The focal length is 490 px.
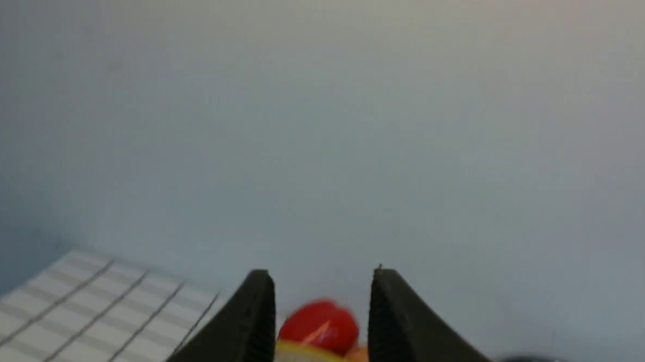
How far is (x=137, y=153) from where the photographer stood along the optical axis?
1.940 feet

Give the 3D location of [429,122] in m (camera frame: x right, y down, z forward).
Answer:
(0.118, -0.064, 0.539)

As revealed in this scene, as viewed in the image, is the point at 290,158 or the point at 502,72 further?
the point at 290,158

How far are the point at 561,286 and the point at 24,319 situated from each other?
59.0 centimetres

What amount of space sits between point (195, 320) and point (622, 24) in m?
0.55

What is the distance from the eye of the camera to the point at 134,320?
0.54 meters

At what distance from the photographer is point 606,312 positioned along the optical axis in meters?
0.59

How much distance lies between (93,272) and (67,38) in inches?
10.99

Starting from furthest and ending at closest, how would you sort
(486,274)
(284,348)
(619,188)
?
(486,274), (619,188), (284,348)

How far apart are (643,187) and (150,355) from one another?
0.55 meters

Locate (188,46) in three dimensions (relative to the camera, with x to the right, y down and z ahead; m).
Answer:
(-0.150, -0.150, 0.547)

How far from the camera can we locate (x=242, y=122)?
0.56 meters

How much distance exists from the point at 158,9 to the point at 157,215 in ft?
0.80

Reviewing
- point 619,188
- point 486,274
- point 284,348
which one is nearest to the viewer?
point 284,348

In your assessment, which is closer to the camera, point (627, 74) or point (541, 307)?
point (627, 74)

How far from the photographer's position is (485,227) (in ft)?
1.87

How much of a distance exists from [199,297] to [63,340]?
6.49 inches

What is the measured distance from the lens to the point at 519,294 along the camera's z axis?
1.943 feet

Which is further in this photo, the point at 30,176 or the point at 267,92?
the point at 30,176

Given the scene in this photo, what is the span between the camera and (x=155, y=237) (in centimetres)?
62.3

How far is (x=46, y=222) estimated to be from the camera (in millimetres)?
634

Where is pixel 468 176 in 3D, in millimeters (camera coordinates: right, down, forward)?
(164, -5, 552)

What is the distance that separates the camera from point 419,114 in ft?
1.76
